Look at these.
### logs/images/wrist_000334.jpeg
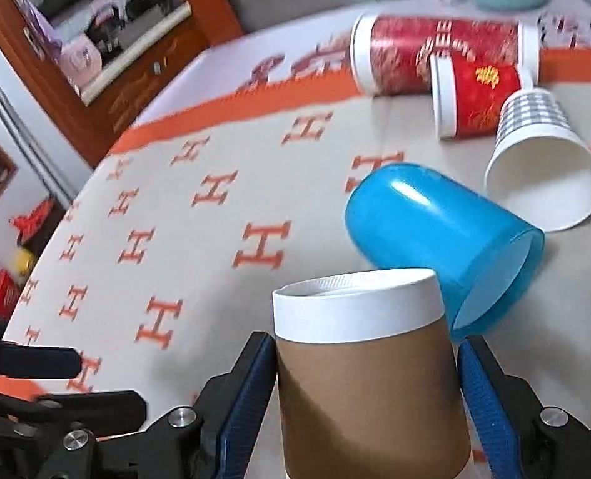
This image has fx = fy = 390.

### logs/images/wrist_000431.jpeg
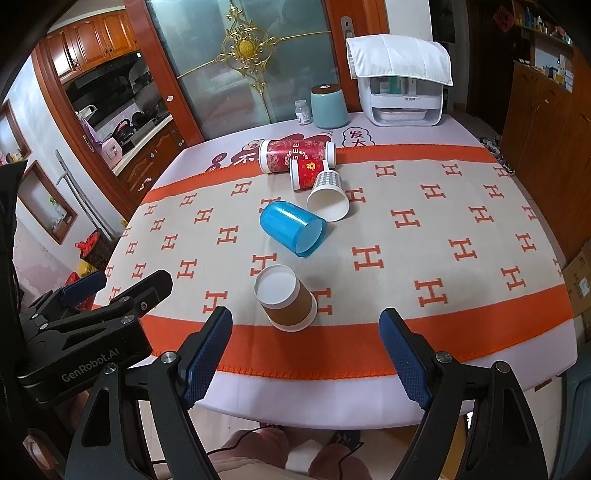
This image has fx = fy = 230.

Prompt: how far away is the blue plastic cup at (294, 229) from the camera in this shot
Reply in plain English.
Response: Somewhere near 35 cm.

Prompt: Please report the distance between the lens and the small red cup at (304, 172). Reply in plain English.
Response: I'd estimate 44 cm.

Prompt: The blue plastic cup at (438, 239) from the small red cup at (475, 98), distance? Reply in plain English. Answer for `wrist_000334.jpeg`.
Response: Straight line: 14 cm.

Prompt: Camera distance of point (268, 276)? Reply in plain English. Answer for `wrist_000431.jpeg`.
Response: About 28 cm from the camera.

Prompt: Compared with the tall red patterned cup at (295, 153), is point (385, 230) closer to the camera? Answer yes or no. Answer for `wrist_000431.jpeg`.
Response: yes

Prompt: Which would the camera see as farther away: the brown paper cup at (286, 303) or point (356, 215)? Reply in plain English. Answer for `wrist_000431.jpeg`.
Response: It's point (356, 215).

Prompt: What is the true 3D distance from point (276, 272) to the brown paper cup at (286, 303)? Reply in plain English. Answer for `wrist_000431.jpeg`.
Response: Estimated: 4 cm.

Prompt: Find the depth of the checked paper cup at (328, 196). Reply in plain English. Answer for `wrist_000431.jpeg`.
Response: 39 cm or so.

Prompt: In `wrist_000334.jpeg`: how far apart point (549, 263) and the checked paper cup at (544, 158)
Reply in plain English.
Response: It comes to 7 cm.

